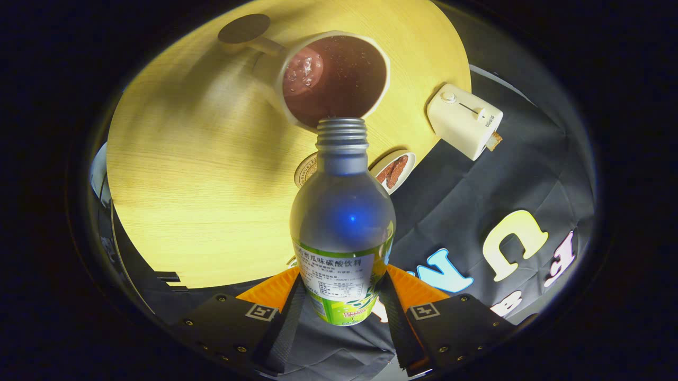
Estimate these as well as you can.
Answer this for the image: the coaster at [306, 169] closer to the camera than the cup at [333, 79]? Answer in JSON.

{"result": false}

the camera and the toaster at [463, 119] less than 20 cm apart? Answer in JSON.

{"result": false}

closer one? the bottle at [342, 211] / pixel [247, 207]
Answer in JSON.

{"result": "bottle at [342, 211]"}

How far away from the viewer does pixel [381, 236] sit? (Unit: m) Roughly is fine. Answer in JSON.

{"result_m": 0.09}

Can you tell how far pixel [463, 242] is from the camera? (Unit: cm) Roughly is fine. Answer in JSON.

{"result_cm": 55}

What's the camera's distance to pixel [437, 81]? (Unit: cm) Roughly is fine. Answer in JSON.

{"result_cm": 28}

